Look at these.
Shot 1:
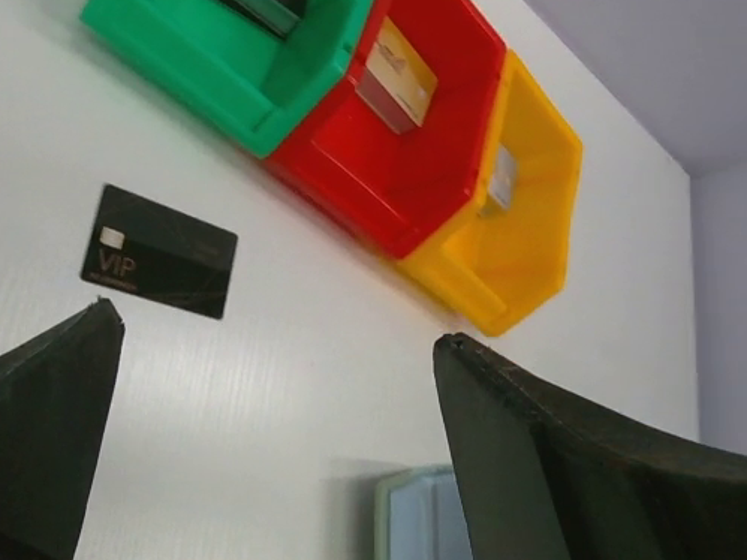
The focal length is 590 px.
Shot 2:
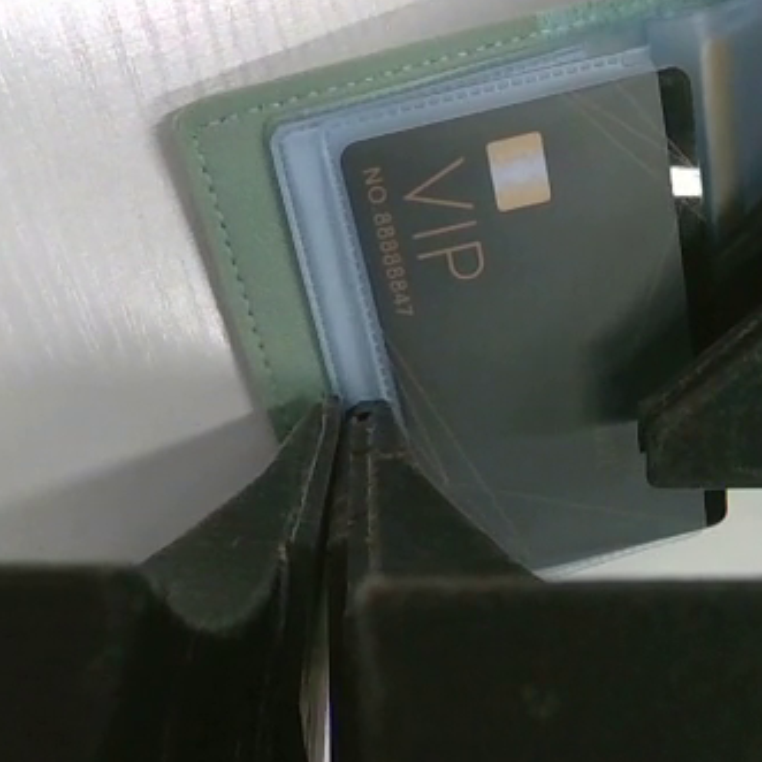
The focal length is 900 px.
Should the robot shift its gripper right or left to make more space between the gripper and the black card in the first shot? Right.
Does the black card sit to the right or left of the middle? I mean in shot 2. Right.
